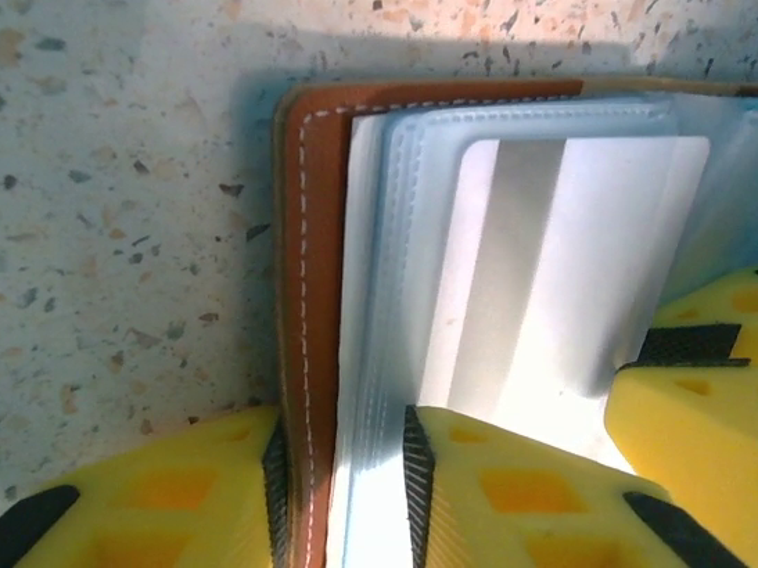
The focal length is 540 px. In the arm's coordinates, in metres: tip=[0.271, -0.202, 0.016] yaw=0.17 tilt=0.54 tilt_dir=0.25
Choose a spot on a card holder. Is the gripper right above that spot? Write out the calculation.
Card holder: pixel (312, 320)
Where the gripper would land: (349, 432)
Gap right in the picture: about -0.008 m
Gap up in the picture: about 0.027 m
Picture right, in the arm's axes = (cos(yaw), sin(yaw)) = (cos(0.17), sin(0.17)) = (0.986, 0.169)
Picture up, in the arm's axes = (-sin(yaw), cos(yaw)) = (-0.169, 0.986)
Move = gap right * picture right + gap up * picture up = -0.008 * (0.986, 0.169) + 0.027 * (-0.169, 0.986) = (-0.012, 0.025) m
Goal = tip + move = (0.271, -0.202) + (-0.012, 0.025) = (0.259, -0.177) m
Length of the move = sqrt((-0.012)^2 + 0.025^2) = 0.028 m
Lined up (within 0.02 m)? 0.028 >= 0.02, so no
